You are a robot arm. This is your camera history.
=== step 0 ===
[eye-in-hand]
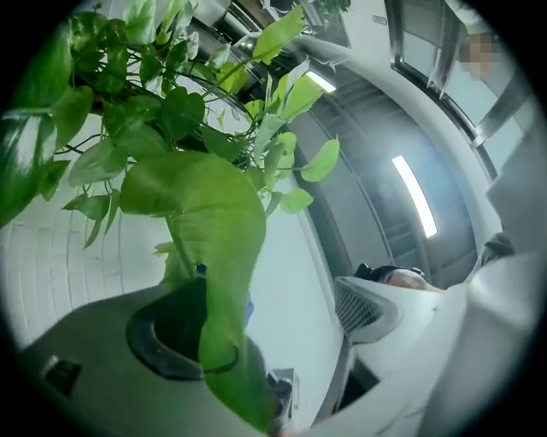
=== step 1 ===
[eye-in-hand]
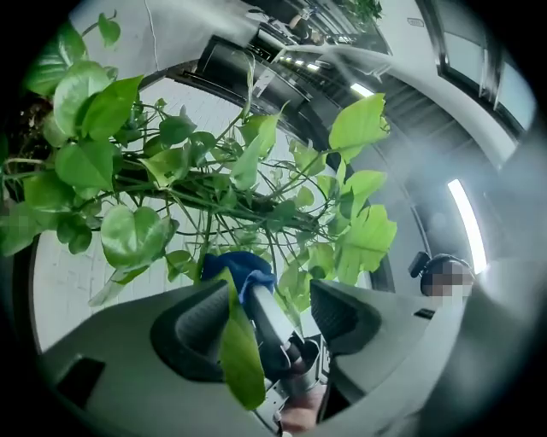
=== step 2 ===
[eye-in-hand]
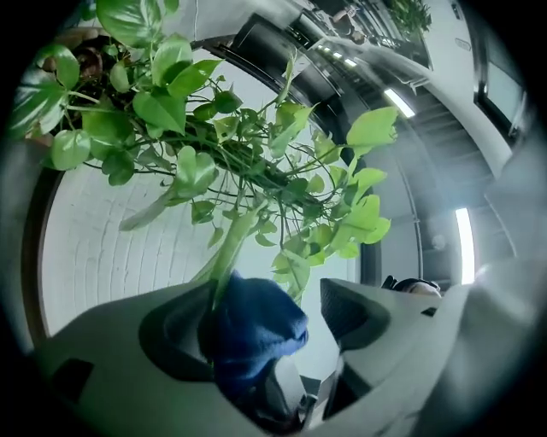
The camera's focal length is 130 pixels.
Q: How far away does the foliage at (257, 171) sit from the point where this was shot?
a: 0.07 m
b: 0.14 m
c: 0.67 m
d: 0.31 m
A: d
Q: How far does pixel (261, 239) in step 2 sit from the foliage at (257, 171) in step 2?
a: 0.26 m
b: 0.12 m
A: a
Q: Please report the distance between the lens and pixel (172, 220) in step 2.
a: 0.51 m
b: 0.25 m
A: a
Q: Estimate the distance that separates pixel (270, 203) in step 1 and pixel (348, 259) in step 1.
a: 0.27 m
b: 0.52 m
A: a
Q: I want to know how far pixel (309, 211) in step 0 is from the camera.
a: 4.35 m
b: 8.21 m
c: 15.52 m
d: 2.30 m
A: d
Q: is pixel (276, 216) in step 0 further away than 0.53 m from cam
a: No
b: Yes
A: b
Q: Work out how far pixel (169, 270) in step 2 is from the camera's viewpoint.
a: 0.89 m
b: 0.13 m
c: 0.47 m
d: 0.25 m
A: c
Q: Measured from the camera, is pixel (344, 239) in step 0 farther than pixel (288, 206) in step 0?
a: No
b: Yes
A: b
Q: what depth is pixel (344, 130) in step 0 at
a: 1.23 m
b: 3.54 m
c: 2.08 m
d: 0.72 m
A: c
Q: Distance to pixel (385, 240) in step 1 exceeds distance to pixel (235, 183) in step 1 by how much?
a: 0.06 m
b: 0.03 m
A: b
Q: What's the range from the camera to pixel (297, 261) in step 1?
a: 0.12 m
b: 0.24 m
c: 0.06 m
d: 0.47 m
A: d
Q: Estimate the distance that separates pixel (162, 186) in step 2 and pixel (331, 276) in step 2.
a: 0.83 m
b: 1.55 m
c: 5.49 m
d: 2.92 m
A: b
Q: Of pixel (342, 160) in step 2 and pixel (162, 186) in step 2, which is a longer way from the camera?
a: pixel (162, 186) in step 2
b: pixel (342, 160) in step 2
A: b
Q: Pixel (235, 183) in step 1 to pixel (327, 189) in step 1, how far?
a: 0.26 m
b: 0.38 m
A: b
